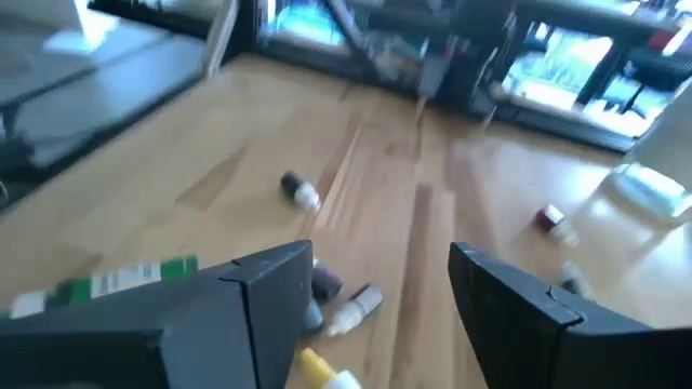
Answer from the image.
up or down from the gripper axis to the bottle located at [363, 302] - down
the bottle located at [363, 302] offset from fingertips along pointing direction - 4 in
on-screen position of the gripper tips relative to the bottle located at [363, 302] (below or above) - above
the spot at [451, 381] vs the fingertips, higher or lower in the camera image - lower
